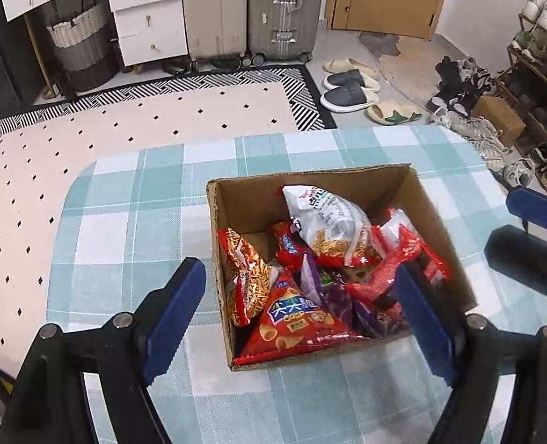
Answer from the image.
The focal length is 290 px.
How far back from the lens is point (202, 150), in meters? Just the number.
0.489

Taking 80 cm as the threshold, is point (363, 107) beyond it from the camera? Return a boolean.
True

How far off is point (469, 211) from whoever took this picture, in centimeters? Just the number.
44.5

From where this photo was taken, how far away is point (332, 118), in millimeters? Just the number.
1319

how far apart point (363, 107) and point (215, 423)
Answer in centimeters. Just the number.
143.6

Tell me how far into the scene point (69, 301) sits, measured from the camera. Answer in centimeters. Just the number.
33.6

